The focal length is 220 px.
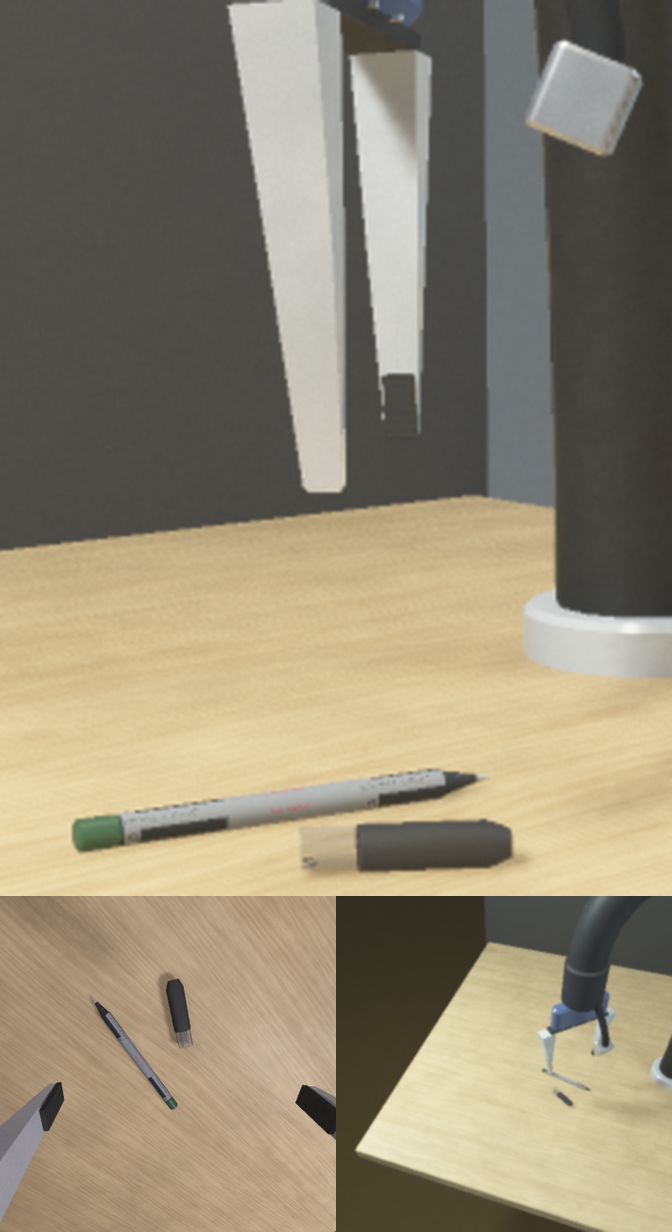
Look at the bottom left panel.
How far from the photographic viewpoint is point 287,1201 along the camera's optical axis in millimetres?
306

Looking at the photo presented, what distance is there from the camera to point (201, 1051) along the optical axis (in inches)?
8.10

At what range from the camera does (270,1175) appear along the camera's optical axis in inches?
11.15

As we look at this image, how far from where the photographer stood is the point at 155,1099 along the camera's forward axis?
0.22 metres

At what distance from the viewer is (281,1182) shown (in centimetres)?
28.9

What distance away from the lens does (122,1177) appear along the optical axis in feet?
0.87

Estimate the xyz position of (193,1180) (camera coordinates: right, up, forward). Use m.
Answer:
(0.029, -0.140, 0.276)

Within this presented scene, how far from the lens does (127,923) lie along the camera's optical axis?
156 millimetres

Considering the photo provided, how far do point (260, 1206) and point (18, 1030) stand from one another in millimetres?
349

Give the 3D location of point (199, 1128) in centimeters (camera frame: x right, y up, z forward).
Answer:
(3.1, -6.8, 24.3)

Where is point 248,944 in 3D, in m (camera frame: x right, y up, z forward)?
(0.058, 0.089, 0.173)

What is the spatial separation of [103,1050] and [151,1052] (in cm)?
4.4

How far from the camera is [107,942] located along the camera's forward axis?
0.522 ft

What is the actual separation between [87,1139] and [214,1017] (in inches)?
7.12

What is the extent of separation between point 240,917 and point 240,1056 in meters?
0.11

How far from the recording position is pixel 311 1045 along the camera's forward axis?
0.21m
